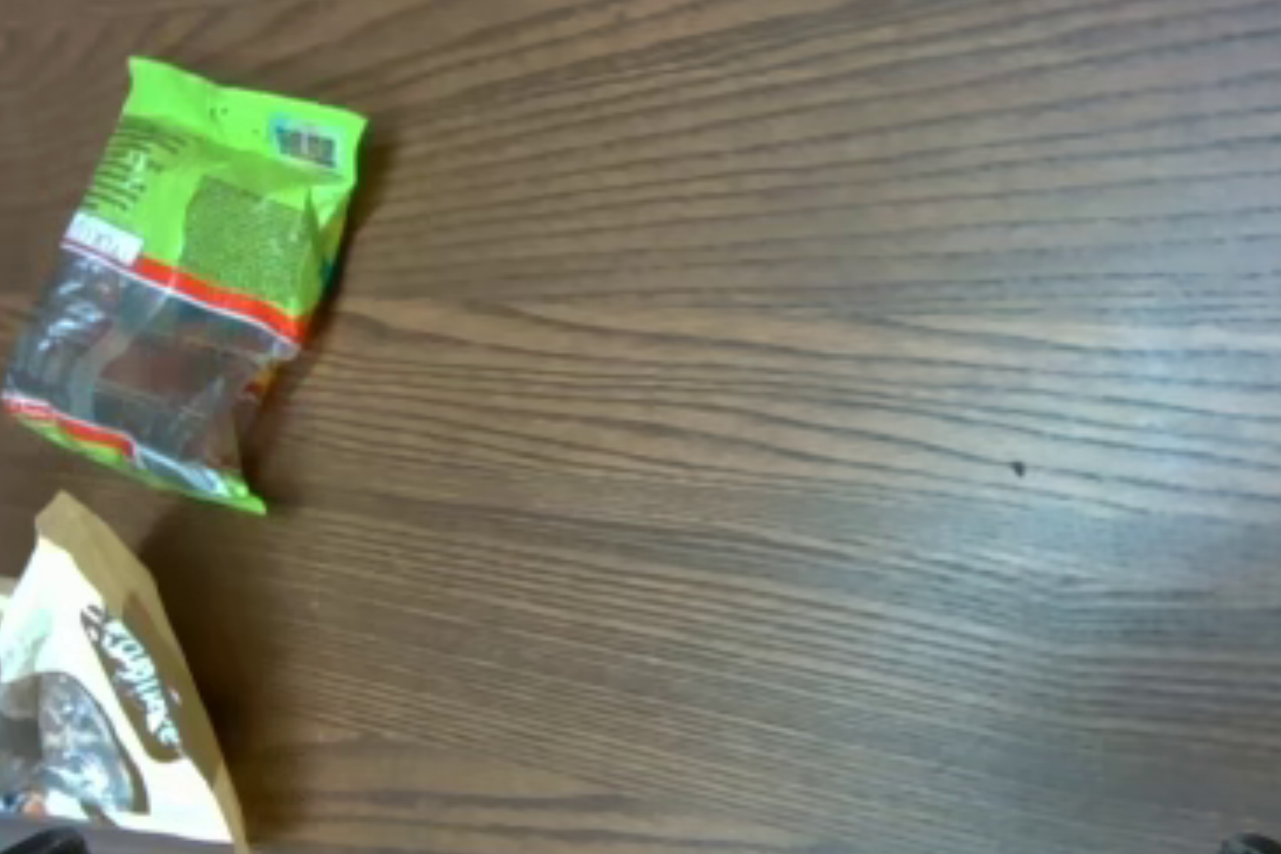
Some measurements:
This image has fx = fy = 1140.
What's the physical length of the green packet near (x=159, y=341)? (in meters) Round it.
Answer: Approximately 0.15 meters.
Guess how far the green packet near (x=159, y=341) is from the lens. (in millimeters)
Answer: Approximately 436 millimeters.
